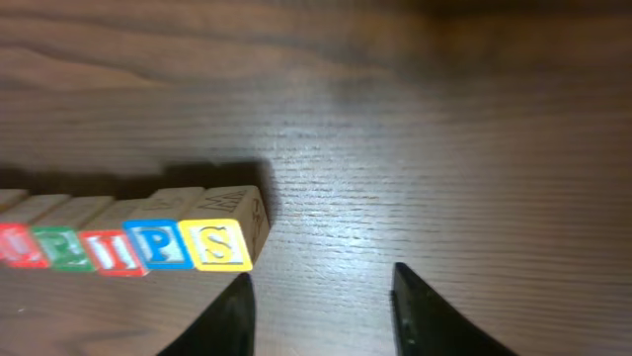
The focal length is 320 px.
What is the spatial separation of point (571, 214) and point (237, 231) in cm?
14.8

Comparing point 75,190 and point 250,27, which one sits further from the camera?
point 75,190

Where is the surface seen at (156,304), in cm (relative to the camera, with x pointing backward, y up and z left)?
(-22.4, -9.0, 11.0)

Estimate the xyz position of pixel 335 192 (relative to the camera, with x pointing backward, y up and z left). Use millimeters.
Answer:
(-157, -8, -11)

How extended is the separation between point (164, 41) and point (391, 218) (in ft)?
0.429

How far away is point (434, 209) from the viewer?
15.2 cm

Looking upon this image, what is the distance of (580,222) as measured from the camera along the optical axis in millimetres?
142

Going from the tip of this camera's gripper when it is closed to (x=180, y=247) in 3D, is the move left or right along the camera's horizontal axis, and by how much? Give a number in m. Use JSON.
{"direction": "left", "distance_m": 0.062}

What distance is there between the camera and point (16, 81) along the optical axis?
0.158 meters

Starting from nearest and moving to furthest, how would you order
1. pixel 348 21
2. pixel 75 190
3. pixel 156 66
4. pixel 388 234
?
pixel 348 21 → pixel 156 66 → pixel 388 234 → pixel 75 190

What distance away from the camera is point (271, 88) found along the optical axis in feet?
0.454

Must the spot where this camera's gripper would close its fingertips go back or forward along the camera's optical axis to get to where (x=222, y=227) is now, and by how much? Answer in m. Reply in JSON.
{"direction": "forward", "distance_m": 0.046}

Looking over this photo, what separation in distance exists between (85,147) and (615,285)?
10.91 inches

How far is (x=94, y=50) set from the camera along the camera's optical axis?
0.472ft

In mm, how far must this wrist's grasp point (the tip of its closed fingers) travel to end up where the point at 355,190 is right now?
69

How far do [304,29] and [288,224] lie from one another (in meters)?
0.096

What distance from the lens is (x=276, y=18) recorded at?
0.125m

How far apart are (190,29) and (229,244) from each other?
94mm

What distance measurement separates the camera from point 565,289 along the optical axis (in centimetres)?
16.0

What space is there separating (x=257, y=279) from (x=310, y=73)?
126mm

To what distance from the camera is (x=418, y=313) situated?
7.0 centimetres

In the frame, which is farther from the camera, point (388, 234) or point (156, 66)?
point (388, 234)

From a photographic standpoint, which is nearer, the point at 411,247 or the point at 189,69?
the point at 189,69

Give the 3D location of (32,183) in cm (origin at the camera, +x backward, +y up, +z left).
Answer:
(-19.0, -0.4, 16.8)

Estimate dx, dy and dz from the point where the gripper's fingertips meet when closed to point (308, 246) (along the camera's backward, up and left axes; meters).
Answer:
(-0.081, -0.004, 0.002)

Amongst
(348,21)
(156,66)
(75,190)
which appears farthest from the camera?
(75,190)

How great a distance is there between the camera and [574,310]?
165 millimetres
